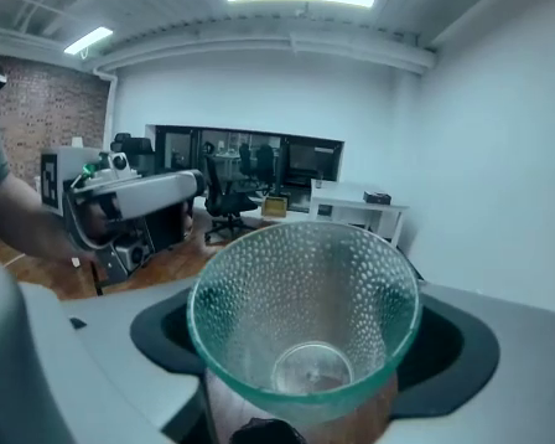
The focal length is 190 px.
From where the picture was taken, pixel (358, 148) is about 2.33 meters away.
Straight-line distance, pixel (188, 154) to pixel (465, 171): 4.01 meters.
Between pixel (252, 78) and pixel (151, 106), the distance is 2.12 meters.
